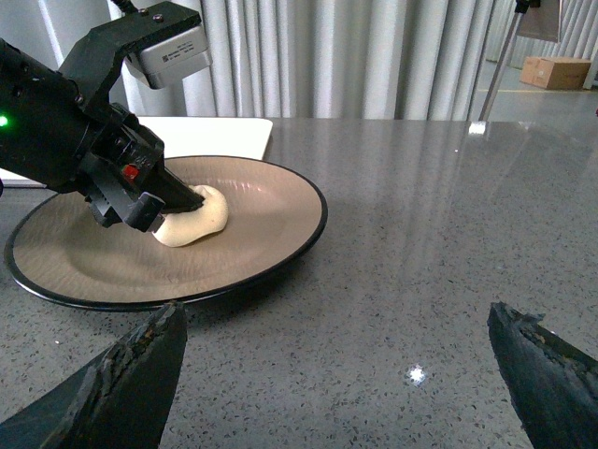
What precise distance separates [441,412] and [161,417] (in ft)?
0.510

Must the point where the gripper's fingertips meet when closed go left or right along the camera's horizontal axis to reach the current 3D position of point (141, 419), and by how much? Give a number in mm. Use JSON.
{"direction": "left", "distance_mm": 41}

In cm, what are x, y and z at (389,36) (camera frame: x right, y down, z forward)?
(15.4, -33.1, 63.3)

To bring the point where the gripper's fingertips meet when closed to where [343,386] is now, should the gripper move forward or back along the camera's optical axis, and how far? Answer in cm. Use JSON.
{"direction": "forward", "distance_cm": 10.2}

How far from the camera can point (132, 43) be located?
0.670 feet

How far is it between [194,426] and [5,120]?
7.07 inches

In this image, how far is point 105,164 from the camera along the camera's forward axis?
0.733 feet

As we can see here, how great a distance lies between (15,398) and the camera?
196 millimetres

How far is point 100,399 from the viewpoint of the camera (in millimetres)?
65

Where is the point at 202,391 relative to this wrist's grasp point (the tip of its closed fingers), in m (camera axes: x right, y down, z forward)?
(-0.060, 0.065, 0.098)

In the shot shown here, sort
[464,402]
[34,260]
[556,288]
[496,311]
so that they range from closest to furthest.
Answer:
[496,311] < [464,402] < [34,260] < [556,288]

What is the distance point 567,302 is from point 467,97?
1.704 feet

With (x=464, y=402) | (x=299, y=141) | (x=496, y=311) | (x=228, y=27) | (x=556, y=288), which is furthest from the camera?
(x=228, y=27)

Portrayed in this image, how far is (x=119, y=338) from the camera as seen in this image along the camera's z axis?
0.762ft

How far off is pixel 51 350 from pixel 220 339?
0.332 feet

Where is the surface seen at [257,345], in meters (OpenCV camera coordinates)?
(-0.025, 0.071, 0.226)

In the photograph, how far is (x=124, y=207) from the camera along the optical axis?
0.711 ft

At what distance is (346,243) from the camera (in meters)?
0.327

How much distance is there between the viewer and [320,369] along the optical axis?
21.2 centimetres

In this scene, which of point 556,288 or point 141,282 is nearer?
point 141,282

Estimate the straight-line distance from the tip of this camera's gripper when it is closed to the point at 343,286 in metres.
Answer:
0.178

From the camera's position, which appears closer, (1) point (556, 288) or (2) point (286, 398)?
(2) point (286, 398)

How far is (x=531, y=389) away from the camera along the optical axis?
3.26 inches

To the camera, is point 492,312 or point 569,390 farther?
point 492,312

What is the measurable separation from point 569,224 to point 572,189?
0.103m

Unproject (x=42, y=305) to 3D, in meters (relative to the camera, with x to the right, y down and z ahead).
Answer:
(-0.179, 0.053, 0.256)

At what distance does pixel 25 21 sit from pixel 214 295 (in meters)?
0.772
